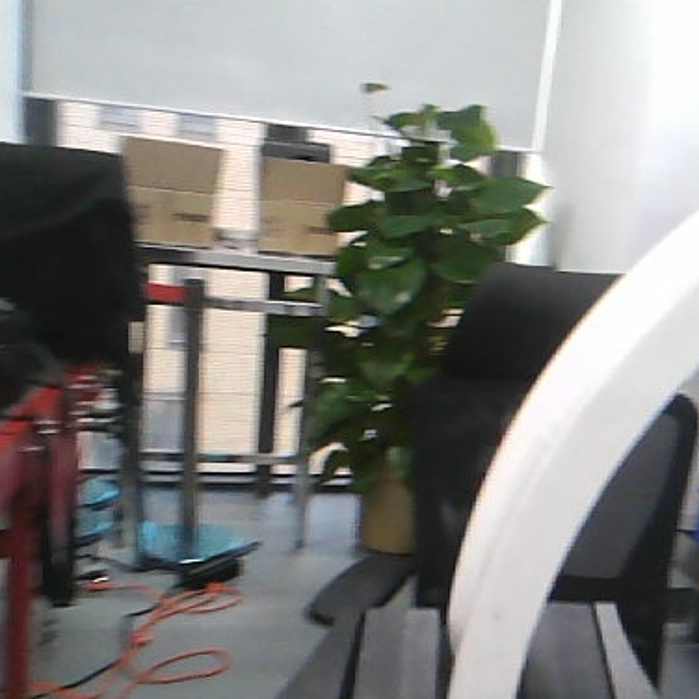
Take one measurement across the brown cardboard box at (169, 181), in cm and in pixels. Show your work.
Physical size ≈ 28.3 cm
Edges: (163, 242), (173, 142)
Size in pixels = √((173 - 163)² + (242 - 142)²) = 100 px
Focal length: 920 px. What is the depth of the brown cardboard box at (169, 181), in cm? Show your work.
Depth = focal length × physical size / size in pixels = 920 × 28.3 / 100 = 260.4 cm
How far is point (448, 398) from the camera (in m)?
1.52
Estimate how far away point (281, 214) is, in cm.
275.7
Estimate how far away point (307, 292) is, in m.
2.88
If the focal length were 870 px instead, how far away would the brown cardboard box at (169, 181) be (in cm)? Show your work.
Depth = focal length × physical size / size in pixels = 870 × 28.3 / 100 = 246.2 cm
